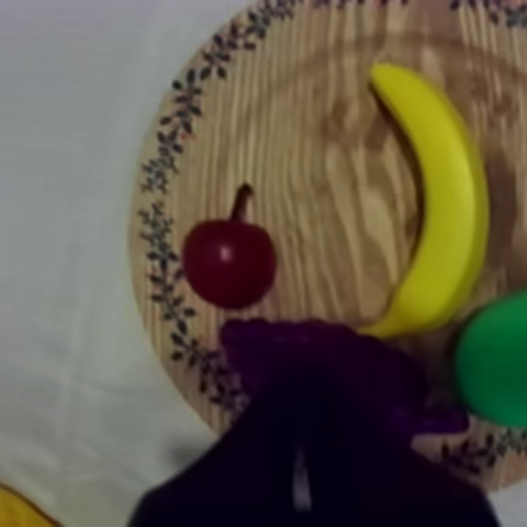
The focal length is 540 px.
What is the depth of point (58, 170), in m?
0.367
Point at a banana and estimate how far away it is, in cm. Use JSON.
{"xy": [433, 292], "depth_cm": 27.7}
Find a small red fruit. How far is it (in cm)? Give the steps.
Location: (227, 245)
Opposite edges: (207, 221), (266, 290)
Span in pixels = √((266 - 207)² + (290 - 221)²) = 91 px
Real span ≈ 5.1 cm
Depth = focal length × real span / span in pixels = 540 × 5.1 / 91 = 30.3 cm
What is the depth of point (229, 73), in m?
0.329
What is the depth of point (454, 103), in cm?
30.3
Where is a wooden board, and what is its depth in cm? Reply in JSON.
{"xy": [274, 124], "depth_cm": 33.0}
